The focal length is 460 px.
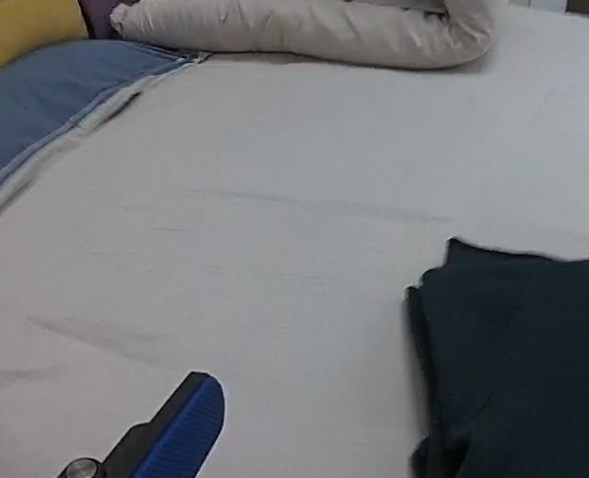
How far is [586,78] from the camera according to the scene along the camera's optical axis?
742mm

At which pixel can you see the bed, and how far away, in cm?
[332, 189], 52.2 cm

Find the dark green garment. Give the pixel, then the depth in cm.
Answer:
(569, 396), 26.0 cm

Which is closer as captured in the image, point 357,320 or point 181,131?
point 357,320

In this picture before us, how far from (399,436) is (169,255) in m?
0.297

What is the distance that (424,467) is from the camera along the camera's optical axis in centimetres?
25.9

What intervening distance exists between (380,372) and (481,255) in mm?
152

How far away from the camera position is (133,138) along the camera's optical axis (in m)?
0.705

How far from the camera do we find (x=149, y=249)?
0.481 metres

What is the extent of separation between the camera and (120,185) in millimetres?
598

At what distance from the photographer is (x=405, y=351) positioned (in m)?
0.336

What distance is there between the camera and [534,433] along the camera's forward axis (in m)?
0.244

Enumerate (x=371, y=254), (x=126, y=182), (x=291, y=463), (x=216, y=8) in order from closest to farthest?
(x=291, y=463)
(x=371, y=254)
(x=126, y=182)
(x=216, y=8)

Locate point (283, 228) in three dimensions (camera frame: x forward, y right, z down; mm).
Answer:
(476, -12, -11)

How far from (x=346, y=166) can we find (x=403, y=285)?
21.7 cm

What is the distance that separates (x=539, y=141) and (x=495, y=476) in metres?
0.497

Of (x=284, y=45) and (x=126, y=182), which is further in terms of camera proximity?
(x=284, y=45)

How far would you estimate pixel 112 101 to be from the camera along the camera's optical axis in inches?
32.70

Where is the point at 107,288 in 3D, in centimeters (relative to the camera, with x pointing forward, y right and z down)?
(44.1, -19.7, 5.0)
